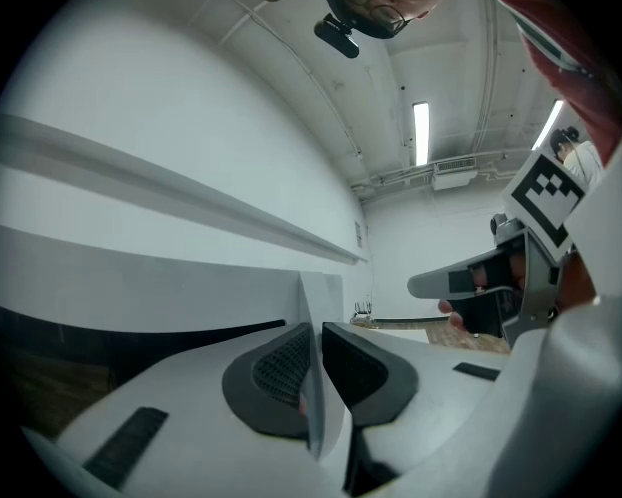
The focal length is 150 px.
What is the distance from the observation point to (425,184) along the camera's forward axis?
284.1cm

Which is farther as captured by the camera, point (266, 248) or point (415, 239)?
point (415, 239)

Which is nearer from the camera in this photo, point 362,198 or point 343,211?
point 343,211

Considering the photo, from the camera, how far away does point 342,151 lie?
7.151 ft

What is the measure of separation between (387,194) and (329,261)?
265.4 centimetres

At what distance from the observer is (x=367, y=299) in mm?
3046

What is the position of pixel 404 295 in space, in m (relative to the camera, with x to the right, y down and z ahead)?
(1.972, 0.991, 2.807)

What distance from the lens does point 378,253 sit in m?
3.311

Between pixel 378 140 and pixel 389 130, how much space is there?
25.5 cm

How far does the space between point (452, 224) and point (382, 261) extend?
5.758 feet

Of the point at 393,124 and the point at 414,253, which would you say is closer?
the point at 393,124

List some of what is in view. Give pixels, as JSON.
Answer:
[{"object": "microwave door", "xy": [312, 293]}]

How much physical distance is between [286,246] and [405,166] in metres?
2.825

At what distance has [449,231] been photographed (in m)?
2.466

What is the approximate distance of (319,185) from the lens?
172.5 cm

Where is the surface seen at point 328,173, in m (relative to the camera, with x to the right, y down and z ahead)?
(0.251, -1.105, 2.056)

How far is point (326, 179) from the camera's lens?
1.958 m

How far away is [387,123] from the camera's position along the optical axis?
1.742 metres
